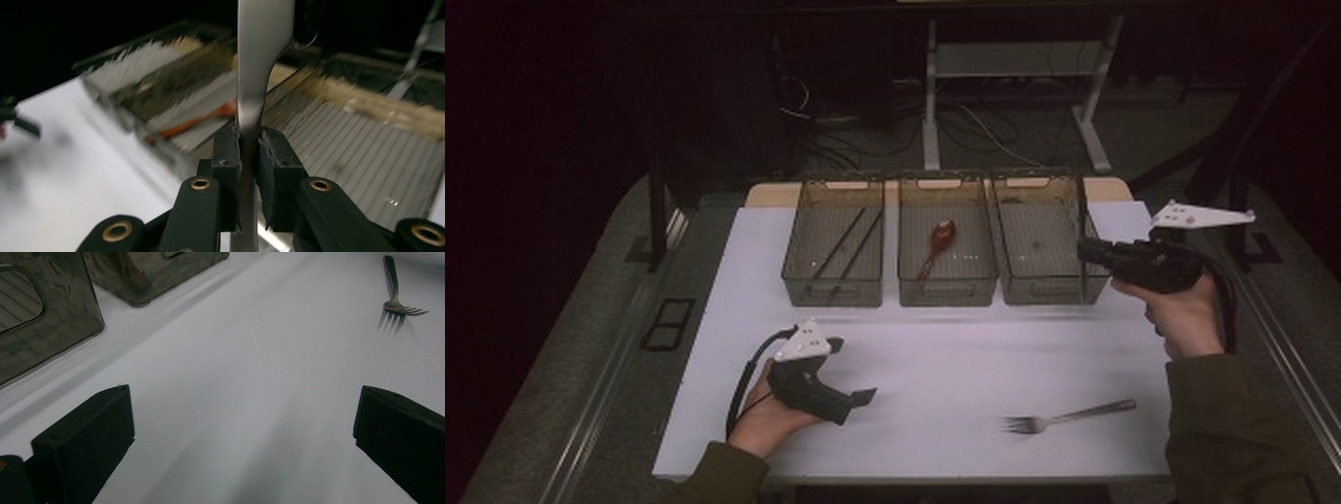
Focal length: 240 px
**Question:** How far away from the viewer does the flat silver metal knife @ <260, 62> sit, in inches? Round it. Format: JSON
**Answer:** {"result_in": 3}

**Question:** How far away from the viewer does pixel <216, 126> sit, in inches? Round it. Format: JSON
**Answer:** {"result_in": 14}

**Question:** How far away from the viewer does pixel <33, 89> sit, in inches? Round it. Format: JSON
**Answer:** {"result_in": 26}

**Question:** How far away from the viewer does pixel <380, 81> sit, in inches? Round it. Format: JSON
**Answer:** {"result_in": 12}

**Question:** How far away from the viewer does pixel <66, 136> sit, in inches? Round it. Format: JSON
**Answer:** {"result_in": 16}

